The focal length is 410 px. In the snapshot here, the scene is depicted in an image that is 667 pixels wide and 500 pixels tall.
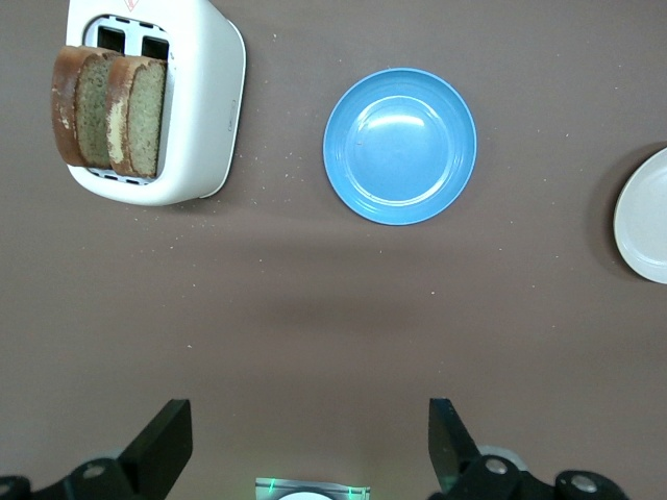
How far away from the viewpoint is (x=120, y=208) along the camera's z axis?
0.57m

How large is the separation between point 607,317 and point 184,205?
0.64 meters

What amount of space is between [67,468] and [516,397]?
2.487 feet

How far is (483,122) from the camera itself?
53.5 cm

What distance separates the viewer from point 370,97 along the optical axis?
0.52 m

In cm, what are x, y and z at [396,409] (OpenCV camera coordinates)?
(9.5, 24.7, 64.2)

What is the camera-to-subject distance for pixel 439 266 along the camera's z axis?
0.58m

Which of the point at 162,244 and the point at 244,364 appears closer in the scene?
the point at 162,244

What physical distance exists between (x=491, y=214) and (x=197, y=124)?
39.8 cm

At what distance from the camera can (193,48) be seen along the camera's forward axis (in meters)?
0.38

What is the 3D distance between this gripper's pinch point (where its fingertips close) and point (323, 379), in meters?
0.49

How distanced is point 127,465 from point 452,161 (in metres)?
0.51

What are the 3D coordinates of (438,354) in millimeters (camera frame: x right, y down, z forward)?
(155, 153, 618)

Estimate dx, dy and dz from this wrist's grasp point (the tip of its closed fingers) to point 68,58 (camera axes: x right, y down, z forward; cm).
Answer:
(-20.5, -22.0, 15.7)

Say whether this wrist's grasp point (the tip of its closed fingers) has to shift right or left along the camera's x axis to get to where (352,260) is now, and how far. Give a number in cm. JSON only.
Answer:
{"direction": "right", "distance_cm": 3.3}

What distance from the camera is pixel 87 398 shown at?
2.132ft

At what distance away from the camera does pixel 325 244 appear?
0.58 metres

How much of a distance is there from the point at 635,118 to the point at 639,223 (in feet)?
0.46

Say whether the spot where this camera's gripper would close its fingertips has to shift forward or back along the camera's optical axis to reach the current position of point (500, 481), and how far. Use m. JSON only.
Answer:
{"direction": "back", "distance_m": 0.067}

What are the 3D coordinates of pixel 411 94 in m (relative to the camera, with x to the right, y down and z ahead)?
(0.096, -0.207, 0.519)

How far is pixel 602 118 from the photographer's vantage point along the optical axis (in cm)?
53.0

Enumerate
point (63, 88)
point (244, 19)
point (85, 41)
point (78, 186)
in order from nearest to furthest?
1. point (63, 88)
2. point (85, 41)
3. point (244, 19)
4. point (78, 186)

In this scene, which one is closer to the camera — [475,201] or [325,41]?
[325,41]

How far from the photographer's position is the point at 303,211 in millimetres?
569

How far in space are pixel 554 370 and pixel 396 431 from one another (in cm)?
26.6

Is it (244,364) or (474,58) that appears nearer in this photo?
(474,58)

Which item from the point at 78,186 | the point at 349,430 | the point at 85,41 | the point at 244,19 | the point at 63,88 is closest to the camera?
the point at 63,88
